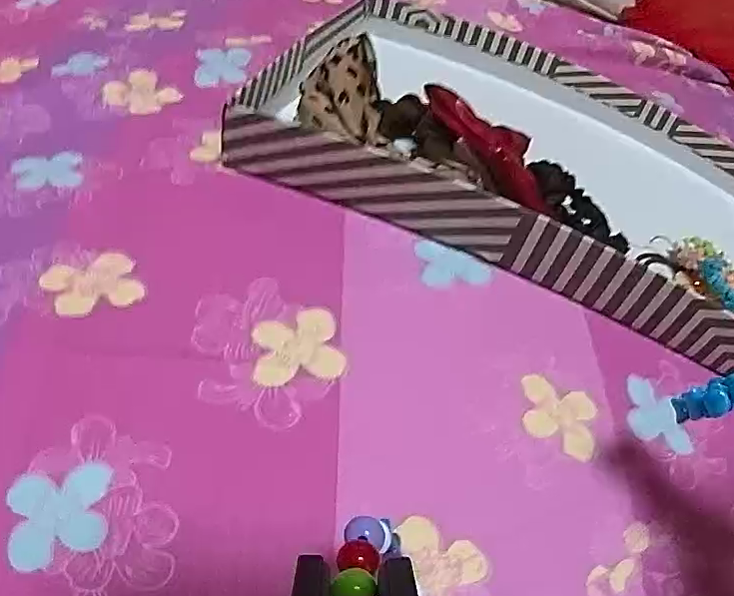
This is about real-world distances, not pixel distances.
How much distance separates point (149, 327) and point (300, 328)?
58mm

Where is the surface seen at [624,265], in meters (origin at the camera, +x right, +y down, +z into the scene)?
(0.114, -0.019, 0.259)

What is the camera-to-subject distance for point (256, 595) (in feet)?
0.537

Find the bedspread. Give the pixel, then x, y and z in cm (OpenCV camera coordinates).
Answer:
(8, 379), at (-13.0, 2.4, 19.6)

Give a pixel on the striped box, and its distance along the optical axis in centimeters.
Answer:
[406,184], 27.4 centimeters

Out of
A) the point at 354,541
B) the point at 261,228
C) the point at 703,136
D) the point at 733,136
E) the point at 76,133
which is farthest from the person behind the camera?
the point at 733,136

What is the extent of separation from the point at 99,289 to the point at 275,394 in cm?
8.7

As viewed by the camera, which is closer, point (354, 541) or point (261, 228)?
point (354, 541)

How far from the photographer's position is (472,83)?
0.427 metres

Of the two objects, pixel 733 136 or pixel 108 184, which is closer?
pixel 108 184

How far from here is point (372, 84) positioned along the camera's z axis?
0.292 metres

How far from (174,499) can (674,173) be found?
16.12 inches

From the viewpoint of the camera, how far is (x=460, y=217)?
10.86 inches

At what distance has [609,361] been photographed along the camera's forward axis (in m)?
0.264

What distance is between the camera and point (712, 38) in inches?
28.96

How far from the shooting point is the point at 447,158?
0.324 m

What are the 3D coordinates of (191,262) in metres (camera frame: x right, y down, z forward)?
(-0.073, -0.017, 0.252)

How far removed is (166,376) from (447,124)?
192 mm

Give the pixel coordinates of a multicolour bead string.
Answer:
(357, 578)

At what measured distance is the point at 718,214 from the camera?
39.7 cm
